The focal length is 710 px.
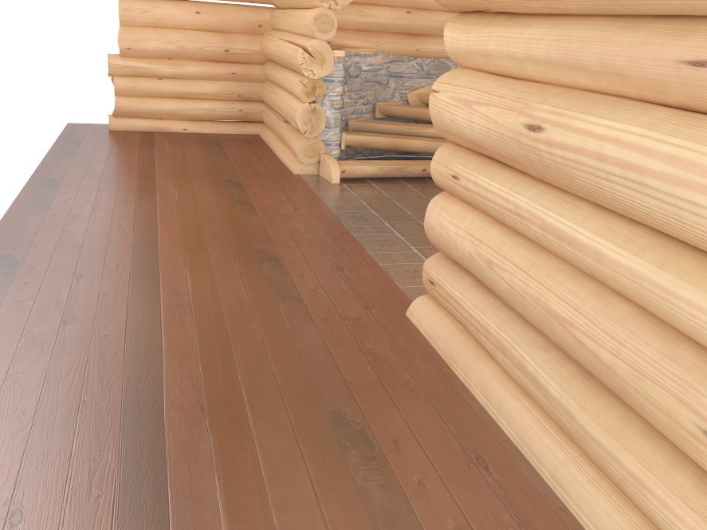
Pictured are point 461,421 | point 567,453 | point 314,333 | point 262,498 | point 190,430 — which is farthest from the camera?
point 314,333

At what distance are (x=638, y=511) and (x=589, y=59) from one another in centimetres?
185

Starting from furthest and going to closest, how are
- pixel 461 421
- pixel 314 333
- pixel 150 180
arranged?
1. pixel 150 180
2. pixel 314 333
3. pixel 461 421

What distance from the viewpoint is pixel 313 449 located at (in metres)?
3.23

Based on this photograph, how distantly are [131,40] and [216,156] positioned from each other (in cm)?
259

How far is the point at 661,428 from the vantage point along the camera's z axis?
250cm

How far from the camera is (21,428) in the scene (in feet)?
10.7

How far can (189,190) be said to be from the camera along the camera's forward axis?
776cm

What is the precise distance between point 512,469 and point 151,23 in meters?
9.62

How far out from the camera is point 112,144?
9.99 metres

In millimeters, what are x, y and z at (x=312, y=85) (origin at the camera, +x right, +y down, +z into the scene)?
(-499, -2163, 8576)

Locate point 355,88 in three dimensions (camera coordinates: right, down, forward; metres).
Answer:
(0.03, -2.42, 9.73)

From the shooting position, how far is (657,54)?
8.49 ft

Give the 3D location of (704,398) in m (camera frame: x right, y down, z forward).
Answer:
(1.14, 0.43, 2.27)

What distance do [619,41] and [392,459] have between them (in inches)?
79.5

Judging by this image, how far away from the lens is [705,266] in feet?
7.78

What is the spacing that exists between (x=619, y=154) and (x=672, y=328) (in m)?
0.67

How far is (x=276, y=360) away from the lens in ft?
13.3

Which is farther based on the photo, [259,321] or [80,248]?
[80,248]

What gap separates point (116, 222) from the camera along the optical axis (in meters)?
6.43

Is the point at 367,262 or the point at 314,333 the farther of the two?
the point at 367,262

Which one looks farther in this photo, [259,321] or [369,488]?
[259,321]

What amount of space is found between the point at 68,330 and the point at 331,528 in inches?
91.3
